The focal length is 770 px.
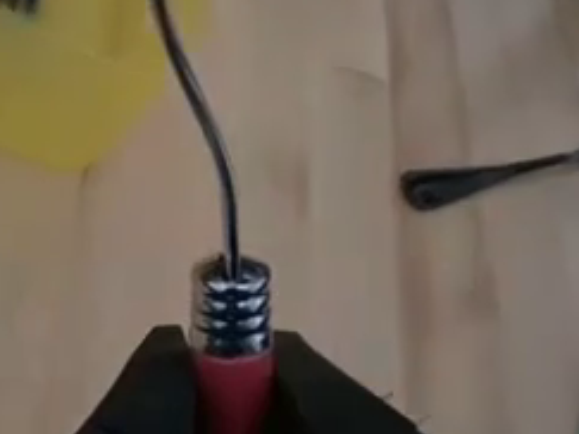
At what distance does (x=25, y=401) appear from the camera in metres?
0.219

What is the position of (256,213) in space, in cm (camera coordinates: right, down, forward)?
(-1.4, -0.1, 30.0)

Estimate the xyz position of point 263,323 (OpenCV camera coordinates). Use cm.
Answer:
(-0.3, 1.2, 8.9)

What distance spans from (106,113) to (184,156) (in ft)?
0.198

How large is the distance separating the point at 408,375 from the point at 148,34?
16.9 cm

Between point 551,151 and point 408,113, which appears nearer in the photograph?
point 408,113

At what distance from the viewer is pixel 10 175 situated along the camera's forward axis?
0.831 feet

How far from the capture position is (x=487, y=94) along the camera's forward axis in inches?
16.46

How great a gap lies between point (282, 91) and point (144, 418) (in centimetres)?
27.8

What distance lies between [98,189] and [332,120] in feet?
0.399

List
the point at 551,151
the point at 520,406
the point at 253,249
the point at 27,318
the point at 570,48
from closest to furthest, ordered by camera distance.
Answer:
the point at 27,318
the point at 253,249
the point at 520,406
the point at 551,151
the point at 570,48

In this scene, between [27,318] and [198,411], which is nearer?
[198,411]

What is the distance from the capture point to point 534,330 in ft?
1.134

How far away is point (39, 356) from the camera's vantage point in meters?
0.228

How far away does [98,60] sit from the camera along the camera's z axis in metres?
0.220

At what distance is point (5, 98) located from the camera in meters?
0.232

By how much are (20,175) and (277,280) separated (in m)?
0.101

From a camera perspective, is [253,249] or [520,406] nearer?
[253,249]

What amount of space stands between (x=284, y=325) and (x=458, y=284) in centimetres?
9.1

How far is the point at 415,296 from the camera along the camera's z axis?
320 millimetres

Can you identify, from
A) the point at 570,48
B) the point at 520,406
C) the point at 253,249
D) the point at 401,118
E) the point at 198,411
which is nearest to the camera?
the point at 198,411

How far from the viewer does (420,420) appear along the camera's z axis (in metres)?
0.290

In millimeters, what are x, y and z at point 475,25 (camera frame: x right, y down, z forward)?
(99, -105, 446)
